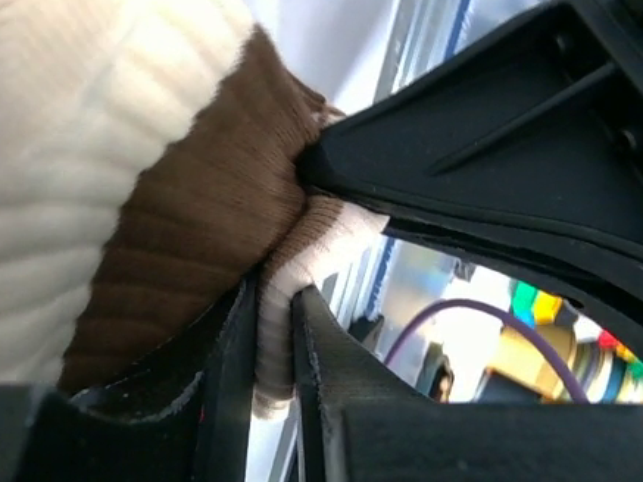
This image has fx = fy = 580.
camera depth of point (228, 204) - 4.7 inches
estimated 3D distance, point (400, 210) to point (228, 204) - 1.8 inches
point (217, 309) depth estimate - 4.6 inches
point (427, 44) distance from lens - 9.4 inches
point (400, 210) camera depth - 5.7 inches
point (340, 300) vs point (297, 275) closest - point (297, 275)
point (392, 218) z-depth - 6.2 inches
